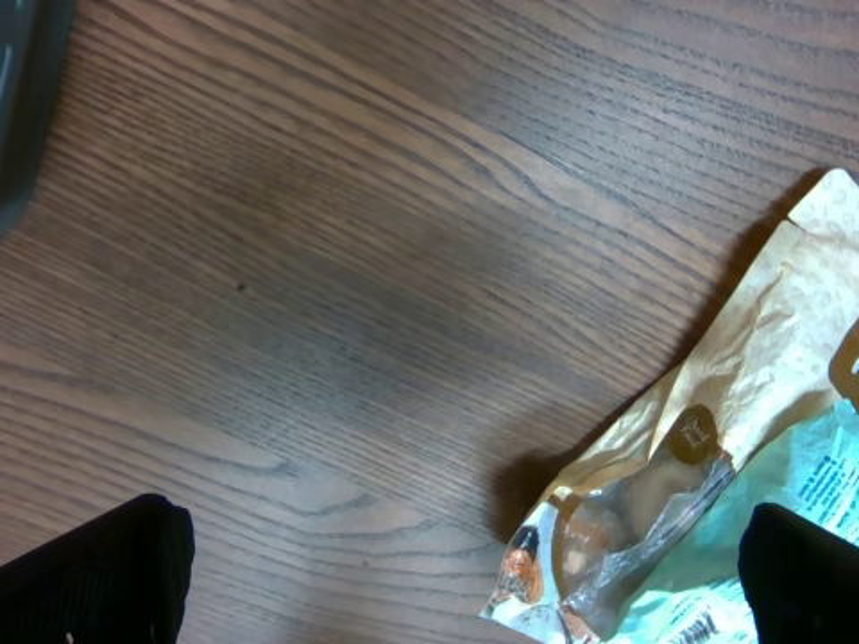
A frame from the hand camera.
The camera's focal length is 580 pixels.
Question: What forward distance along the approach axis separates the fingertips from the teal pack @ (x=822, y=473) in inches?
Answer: 3.4 inches

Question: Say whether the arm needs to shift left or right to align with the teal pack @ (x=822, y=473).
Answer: right

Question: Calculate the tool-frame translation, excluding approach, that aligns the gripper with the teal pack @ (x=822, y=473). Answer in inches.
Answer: 4.9 inches to the right, 2.4 inches down

